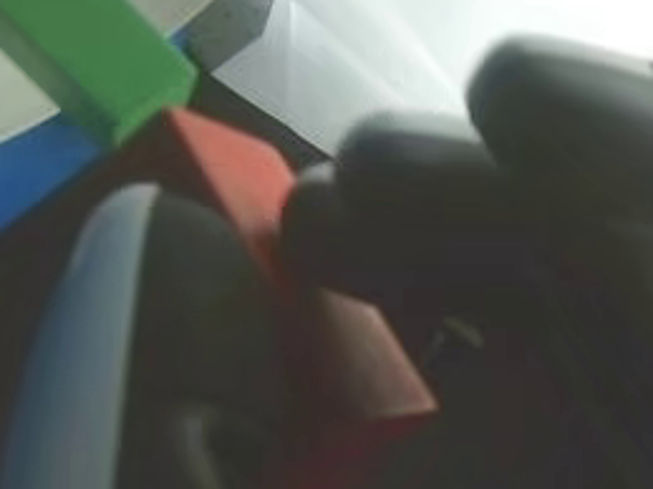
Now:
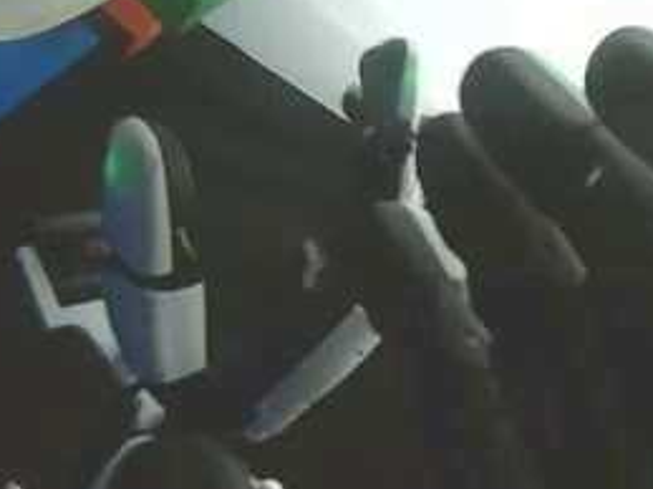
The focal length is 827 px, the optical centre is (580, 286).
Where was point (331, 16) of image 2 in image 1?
[383, 89]
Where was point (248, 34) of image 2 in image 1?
[293, 110]
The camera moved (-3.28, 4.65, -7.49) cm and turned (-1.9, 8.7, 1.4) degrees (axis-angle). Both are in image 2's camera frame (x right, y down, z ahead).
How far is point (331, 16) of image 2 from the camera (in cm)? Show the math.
Match in image 1: (383, 89)
Lens distortion: small
With the camera's turn undone = (383, 89) rotated by (1.9, -8.7, -1.4) degrees = (236, 56)
Shift in x = 236 - 331 = -95 px
Pixels from centre = 236 - 580 = -344 px
Depth = (focal length * move right - pixels from centre * move ahead) / shift = (827 * (-3.28) - (-344) * (-7.49)) / (-95) = (-2712.56 - 2576.56) / (-95) = -5289.12 / (-95) = 55.7 cm
